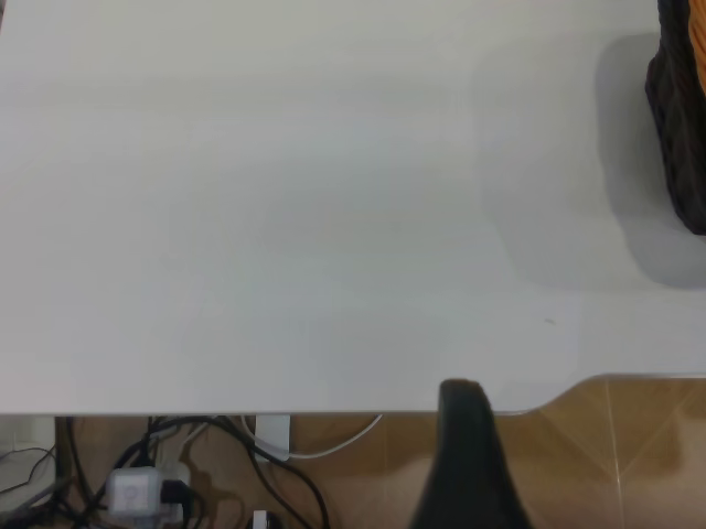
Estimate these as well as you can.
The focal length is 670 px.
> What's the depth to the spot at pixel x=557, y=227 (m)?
0.485 meters
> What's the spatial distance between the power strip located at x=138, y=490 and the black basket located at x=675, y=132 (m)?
0.881 meters
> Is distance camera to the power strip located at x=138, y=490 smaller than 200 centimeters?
yes
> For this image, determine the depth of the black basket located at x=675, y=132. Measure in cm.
44.7 centimeters
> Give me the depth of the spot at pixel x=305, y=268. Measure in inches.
18.9 inches
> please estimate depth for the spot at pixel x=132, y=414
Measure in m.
0.454 meters
